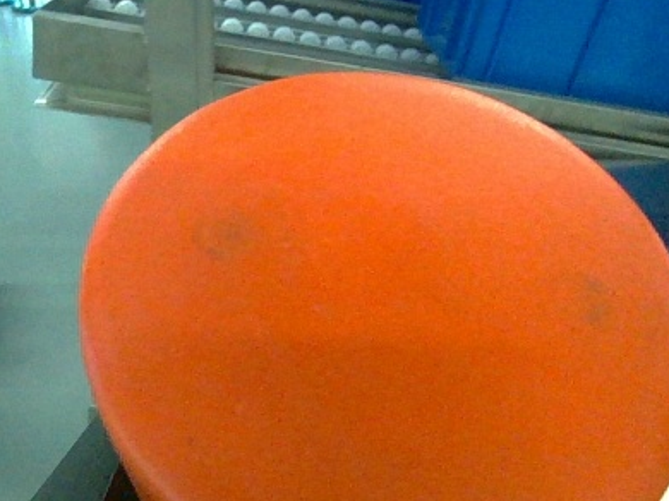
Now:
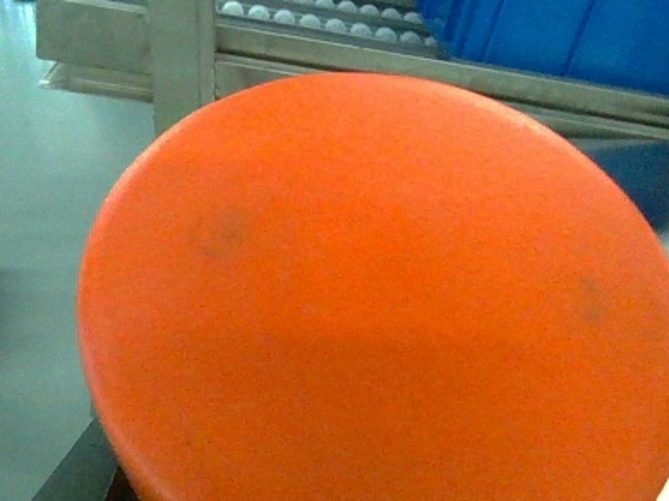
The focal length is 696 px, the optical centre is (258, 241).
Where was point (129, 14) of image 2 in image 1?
[126, 33]
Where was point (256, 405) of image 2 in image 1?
moved
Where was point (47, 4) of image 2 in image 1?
[43, 22]
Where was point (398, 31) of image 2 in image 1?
[399, 48]
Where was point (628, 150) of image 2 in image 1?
[633, 170]
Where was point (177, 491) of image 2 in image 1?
on the gripper
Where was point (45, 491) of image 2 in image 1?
on the gripper
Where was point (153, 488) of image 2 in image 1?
on the gripper
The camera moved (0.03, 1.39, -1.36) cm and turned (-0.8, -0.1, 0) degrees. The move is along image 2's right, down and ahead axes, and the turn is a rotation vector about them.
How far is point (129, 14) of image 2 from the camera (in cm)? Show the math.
Same point in image 1: (126, 33)
Lens distortion: small
Without the rotation = (126, 33) rotated by (0.8, 0.1, 0) degrees = (127, 22)
Shift in y = 22 − 14 = 8 px, too small to triangulate
Estimated depth ≈ 74.1 cm
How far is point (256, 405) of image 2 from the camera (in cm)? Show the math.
Same point in image 1: it moved, so can't triangulate
Estimated depth ≈ 6.3 cm
